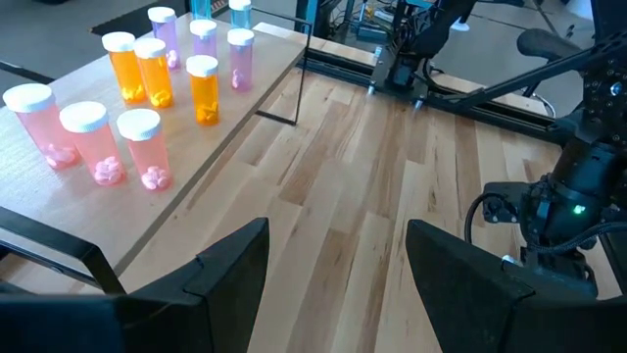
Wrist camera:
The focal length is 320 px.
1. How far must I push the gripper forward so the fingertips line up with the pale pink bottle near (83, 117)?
Still 4.3 inches.
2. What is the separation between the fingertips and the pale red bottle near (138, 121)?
It's 6.8 inches.
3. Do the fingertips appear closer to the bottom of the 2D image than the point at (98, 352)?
No.
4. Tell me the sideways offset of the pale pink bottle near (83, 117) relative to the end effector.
6.4 inches to the left or so.
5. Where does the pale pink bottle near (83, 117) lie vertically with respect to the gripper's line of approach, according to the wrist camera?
Shift 0.9 inches up to line up.
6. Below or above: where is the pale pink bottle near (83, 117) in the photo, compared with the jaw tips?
The pale pink bottle near (83, 117) appears above the jaw tips in the photo.
